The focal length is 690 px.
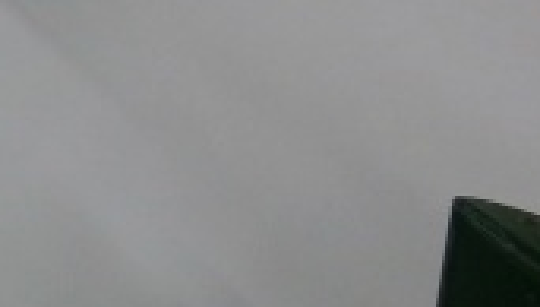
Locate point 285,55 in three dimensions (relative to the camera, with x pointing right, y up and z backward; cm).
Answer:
(0.3, 2.6, -19.1)

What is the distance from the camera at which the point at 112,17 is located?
0.192 m

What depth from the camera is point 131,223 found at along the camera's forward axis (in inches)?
6.03

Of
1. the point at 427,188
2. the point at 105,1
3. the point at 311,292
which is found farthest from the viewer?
the point at 105,1

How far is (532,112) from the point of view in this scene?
187 mm

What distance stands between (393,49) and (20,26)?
102mm

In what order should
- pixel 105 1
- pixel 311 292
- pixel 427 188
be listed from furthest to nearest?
pixel 105 1
pixel 427 188
pixel 311 292

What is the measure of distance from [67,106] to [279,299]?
0.239 feet

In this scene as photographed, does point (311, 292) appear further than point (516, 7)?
No

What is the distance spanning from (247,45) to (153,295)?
7.8 centimetres

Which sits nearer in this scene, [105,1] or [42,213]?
[42,213]

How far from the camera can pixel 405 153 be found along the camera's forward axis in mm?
175

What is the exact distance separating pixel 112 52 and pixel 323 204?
0.232 ft

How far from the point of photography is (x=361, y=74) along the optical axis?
0.621 feet

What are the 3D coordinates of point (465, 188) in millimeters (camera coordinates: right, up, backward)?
(44, -8, -170)

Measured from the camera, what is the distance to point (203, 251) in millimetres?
151

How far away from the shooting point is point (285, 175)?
16.7 centimetres

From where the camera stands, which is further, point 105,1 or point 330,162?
point 105,1

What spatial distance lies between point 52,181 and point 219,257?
0.044 metres

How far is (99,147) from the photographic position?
0.165 metres

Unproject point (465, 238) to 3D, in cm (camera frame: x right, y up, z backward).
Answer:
(2.4, -1.1, -9.4)

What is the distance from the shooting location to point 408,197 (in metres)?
0.167

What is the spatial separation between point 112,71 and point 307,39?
5.4 centimetres
